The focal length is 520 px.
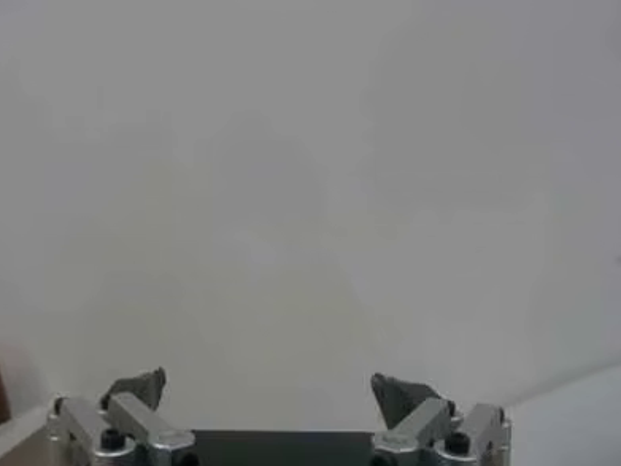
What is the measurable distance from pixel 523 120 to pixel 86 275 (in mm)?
570

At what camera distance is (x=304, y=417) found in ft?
2.156

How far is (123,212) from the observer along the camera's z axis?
25.77 inches

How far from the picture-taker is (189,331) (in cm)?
65.7

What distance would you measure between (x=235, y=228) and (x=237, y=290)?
0.078 metres

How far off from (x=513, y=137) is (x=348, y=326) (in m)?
0.293

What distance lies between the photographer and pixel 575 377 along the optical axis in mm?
642

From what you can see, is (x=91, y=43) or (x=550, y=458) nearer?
(x=550, y=458)

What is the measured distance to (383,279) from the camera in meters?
0.648

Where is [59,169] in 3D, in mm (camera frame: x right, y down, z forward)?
(-329, -84, 655)

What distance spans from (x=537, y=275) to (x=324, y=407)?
0.983 ft

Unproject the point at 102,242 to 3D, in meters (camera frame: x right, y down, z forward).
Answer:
(-0.272, 0.012, 0.657)

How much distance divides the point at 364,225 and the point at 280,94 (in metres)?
0.188

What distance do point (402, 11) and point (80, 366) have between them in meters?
0.603

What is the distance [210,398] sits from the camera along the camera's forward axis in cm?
66.0

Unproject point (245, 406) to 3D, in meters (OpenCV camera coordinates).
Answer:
(-0.084, 0.222, 0.659)

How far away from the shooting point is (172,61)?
2.120 ft

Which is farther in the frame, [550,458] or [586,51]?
[586,51]

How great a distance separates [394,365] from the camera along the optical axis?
2.140 ft

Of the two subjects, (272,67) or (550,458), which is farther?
(272,67)

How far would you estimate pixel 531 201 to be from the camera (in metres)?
0.641
